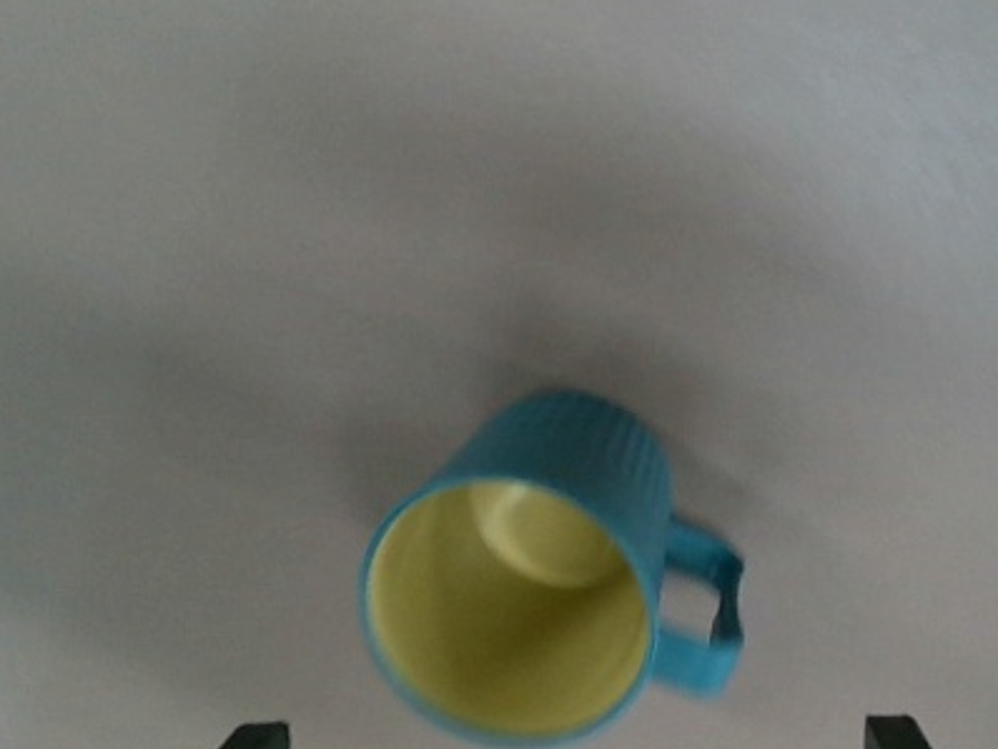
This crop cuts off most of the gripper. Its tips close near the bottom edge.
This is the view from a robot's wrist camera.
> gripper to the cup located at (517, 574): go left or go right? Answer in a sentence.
Measured against the claw, the cup located at (517, 574) lies left.
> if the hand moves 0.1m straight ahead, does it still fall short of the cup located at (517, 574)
yes
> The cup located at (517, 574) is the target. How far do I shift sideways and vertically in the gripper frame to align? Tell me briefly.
The gripper should go 0.032m left and 0.029m down.
